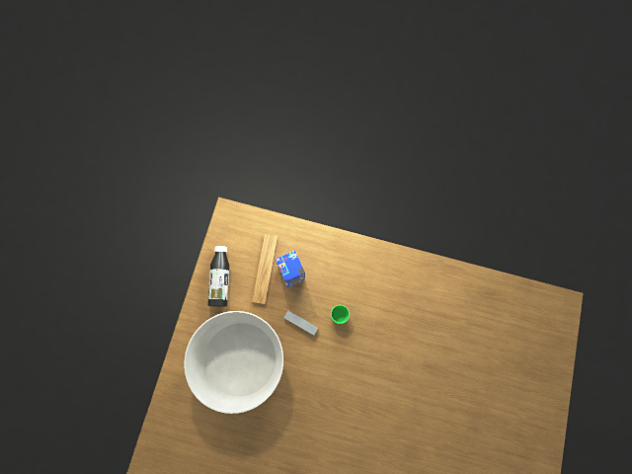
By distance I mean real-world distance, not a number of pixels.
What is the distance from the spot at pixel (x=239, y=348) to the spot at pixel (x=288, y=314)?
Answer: about 0.146 m
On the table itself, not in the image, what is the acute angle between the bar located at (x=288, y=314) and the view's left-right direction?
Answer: about 29 degrees
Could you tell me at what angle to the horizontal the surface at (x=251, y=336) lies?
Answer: about 0 degrees
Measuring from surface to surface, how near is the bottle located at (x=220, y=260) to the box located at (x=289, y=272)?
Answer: about 0.121 m
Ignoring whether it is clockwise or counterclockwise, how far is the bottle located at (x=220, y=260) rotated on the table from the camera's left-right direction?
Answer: about 89 degrees
